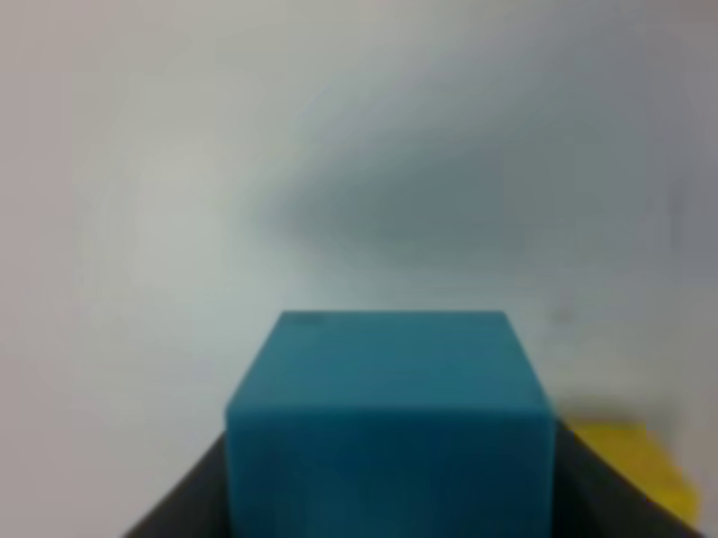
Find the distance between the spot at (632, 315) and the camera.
approx. 0.215 metres
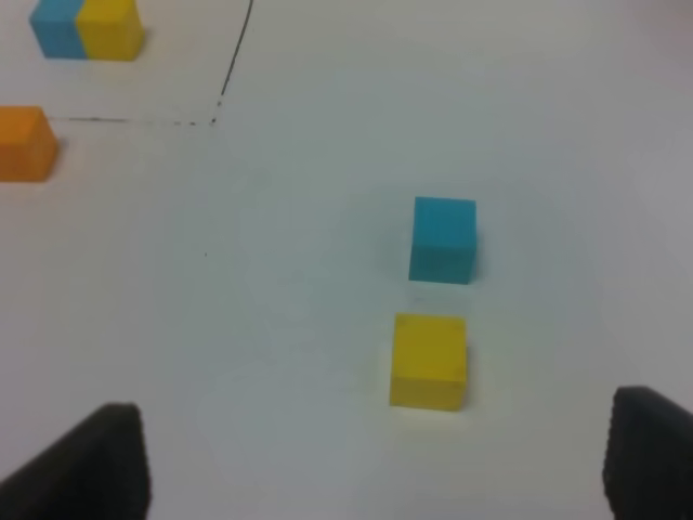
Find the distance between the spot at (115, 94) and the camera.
approx. 0.577 metres
